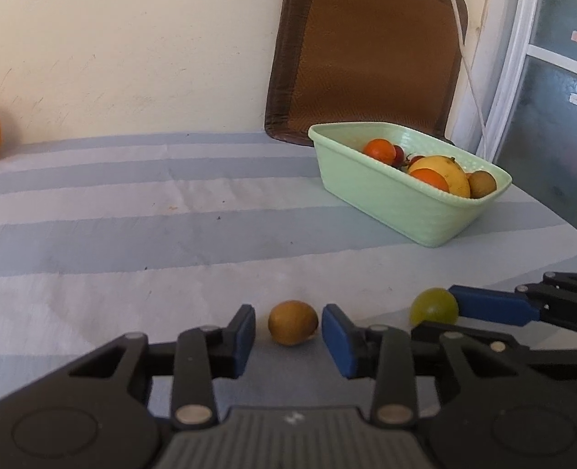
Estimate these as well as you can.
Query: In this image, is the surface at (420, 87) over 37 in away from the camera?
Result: no
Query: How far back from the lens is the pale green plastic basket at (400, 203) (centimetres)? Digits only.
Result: 25.4
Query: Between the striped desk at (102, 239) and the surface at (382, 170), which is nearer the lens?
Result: striped desk at (102, 239)
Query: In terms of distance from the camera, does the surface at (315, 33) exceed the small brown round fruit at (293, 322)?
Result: yes
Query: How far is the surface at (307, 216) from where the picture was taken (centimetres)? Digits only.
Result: 27.6
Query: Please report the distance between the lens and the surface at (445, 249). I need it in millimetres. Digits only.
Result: 264
